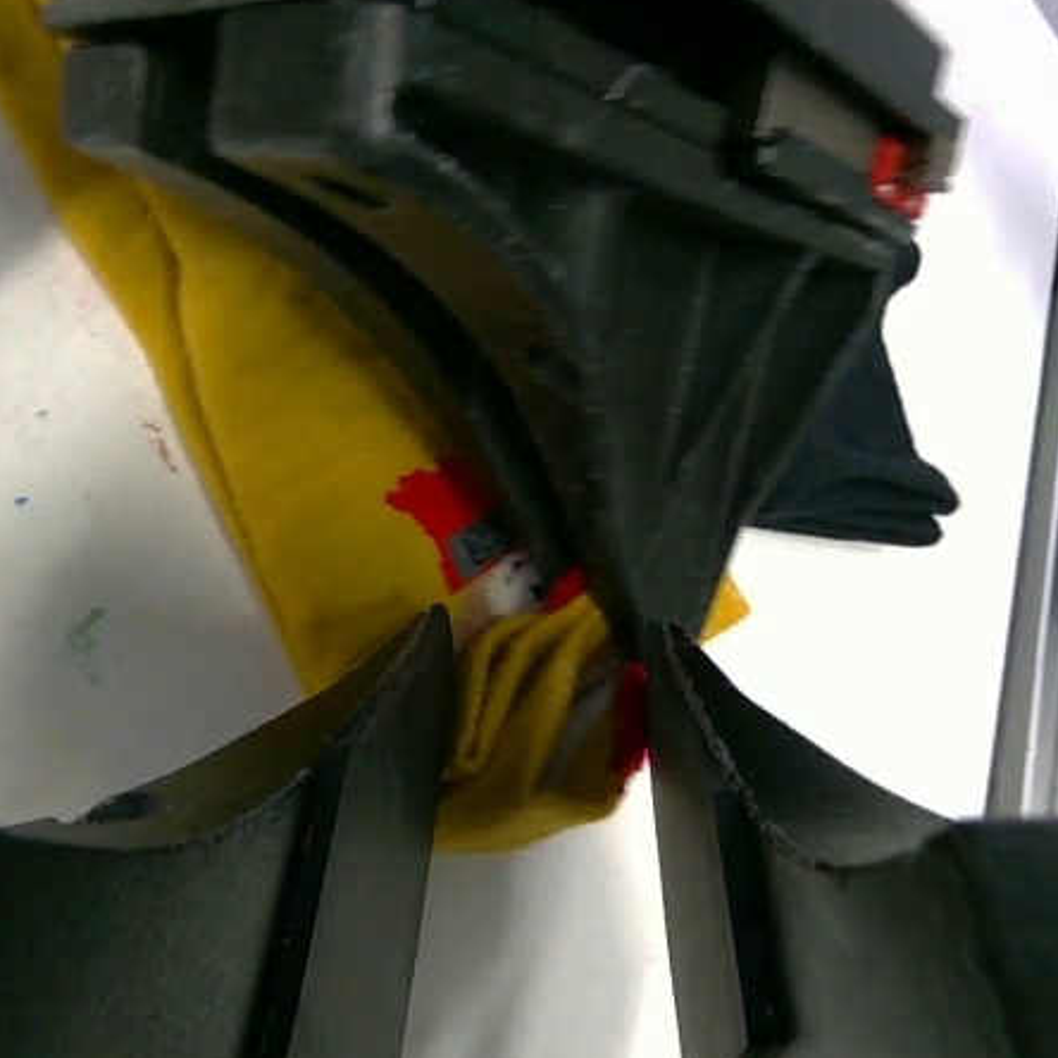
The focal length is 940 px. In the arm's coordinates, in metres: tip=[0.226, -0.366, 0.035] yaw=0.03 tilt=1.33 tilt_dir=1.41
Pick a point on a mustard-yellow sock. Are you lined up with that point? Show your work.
Mustard-yellow sock: pixel (277, 425)
Where the gripper would land, going straight down: (545, 636)
Gap right in the image ≈ -0.043 m
Gap up in the image ≈ 0.030 m
Image right, in the arm's axes = (cos(yaw), sin(yaw)) = (cos(0.03), sin(0.03)) = (1.000, 0.030)
Image up, in the arm's axes = (-sin(yaw), cos(yaw)) = (-0.030, 1.000)
Move = gap right * image right + gap up * image up = -0.043 * (1.000, 0.030) + 0.030 * (-0.030, 1.000) = (-0.044, 0.029) m
Target = tip + move = (0.226, -0.366) + (-0.044, 0.029) = (0.182, -0.337) m
Distance to move = sqrt((-0.044)^2 + 0.029^2) = 0.053 m
Lined up (within 0.02 m)? 0.053 >= 0.02, so no
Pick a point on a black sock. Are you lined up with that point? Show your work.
Black sock: pixel (861, 461)
Where the gripper would land, going straight down: (545, 636)
Gap right in the image ≈ 0.094 m
Gap up in the image ≈ 0.061 m
Image right, in the arm's axes = (cos(yaw), sin(yaw)) = (cos(0.03), sin(0.03)) = (1.000, 0.030)
Image up, in the arm's axes = (-sin(yaw), cos(yaw)) = (-0.030, 1.000)
Move = gap right * image right + gap up * image up = 0.094 * (1.000, 0.030) + 0.061 * (-0.030, 1.000) = (0.092, 0.064) m
Target = tip + move = (0.226, -0.366) + (0.092, 0.064) = (0.318, -0.302) m
Distance to move = sqrt(0.092^2 + 0.064^2) = 0.112 m
Lined up (within 0.02 m)? 0.112 >= 0.02, so no
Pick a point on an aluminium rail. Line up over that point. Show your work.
Aluminium rail: pixel (1054, 544)
Where the gripper would land, going straight down: (545, 636)
Gap right in the image ≈ 0.230 m
Gap up in the image ≈ 0.078 m
Image right, in the arm's axes = (cos(yaw), sin(yaw)) = (cos(0.03), sin(0.03)) = (1.000, 0.030)
Image up, in the arm's axes = (-sin(yaw), cos(yaw)) = (-0.030, 1.000)
Move = gap right * image right + gap up * image up = 0.230 * (1.000, 0.030) + 0.078 * (-0.030, 1.000) = (0.228, 0.085) m
Target = tip + move = (0.226, -0.366) + (0.228, 0.085) = (0.454, -0.281) m
Distance to move = sqrt(0.228^2 + 0.085^2) = 0.243 m
Already lined up (within 0.02 m)? 0.243 >= 0.02, so no
